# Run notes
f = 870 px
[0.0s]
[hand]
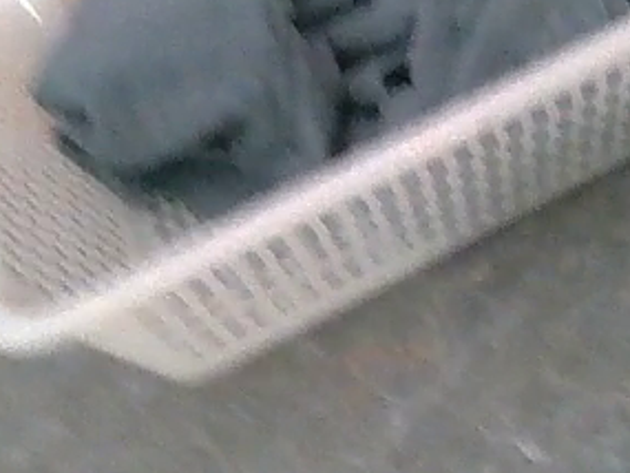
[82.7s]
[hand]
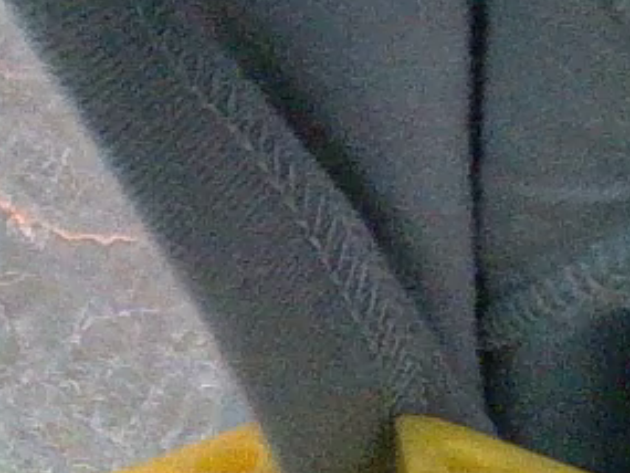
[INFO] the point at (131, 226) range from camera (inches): 16.0
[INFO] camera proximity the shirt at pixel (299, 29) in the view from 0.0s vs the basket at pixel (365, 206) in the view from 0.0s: basket
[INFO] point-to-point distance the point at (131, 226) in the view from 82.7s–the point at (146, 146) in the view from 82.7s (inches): 13.6
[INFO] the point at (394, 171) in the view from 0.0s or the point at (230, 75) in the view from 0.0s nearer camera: point at (394, 171) in the view from 0.0s
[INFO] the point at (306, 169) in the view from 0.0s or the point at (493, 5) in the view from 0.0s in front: point at (493, 5) in the view from 0.0s
